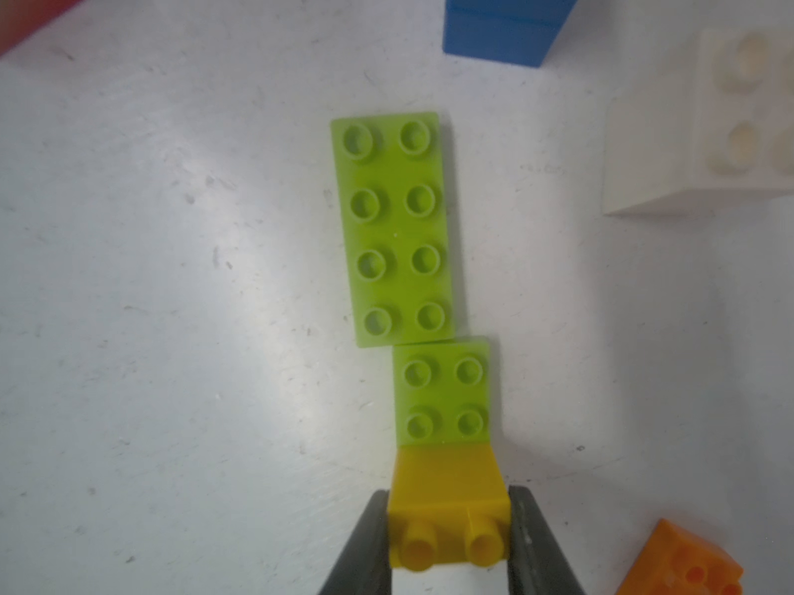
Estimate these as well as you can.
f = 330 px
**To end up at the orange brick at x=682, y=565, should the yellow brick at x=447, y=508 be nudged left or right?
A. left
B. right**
B

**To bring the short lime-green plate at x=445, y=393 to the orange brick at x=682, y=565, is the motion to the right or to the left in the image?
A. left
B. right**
B

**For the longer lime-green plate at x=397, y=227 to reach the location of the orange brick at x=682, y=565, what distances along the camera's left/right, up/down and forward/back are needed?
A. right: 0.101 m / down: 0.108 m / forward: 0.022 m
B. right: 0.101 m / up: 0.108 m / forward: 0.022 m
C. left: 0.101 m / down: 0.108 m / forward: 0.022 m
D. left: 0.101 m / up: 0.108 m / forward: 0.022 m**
A

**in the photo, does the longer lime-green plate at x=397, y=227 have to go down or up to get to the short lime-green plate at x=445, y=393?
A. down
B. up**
A

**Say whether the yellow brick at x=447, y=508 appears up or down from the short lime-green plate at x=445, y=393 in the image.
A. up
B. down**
B

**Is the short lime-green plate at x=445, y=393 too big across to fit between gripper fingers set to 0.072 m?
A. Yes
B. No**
B

